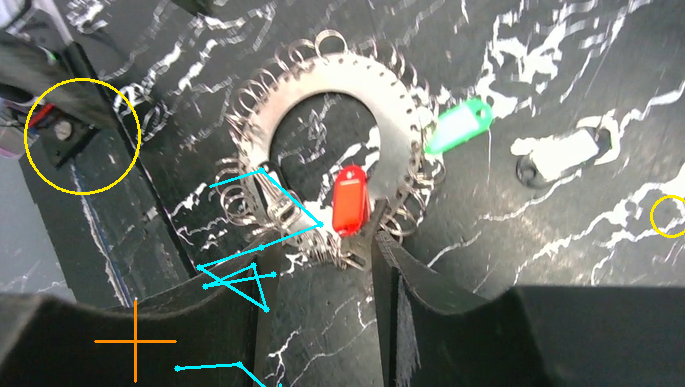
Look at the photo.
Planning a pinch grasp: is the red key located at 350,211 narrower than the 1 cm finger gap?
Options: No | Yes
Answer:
No
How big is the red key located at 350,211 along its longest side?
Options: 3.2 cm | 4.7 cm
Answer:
4.7 cm
